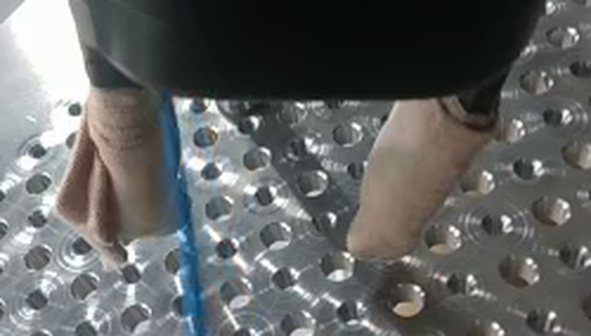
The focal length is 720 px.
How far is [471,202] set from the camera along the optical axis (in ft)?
0.647

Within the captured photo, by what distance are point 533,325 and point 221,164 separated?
9.7 cm

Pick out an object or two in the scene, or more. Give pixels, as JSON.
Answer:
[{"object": "blue cable", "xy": [190, 263]}]

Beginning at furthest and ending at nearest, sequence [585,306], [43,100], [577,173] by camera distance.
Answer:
[43,100]
[577,173]
[585,306]

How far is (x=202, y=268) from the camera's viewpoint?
0.198m

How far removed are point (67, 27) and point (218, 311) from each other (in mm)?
138

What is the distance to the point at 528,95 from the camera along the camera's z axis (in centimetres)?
21.6

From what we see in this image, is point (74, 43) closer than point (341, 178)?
No

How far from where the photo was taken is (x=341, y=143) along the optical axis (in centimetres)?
21.6

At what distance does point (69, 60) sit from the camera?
25.6cm

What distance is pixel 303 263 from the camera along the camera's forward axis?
7.64 inches

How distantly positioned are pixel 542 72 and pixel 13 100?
0.175 meters

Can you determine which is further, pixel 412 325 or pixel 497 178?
pixel 497 178

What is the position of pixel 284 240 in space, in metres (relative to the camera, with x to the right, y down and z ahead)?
(-0.003, 0.020, 0.201)

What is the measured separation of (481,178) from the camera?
0.201m

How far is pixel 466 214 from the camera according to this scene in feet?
0.642

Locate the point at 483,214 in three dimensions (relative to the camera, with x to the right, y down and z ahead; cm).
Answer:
(4.9, 1.2, 19.5)
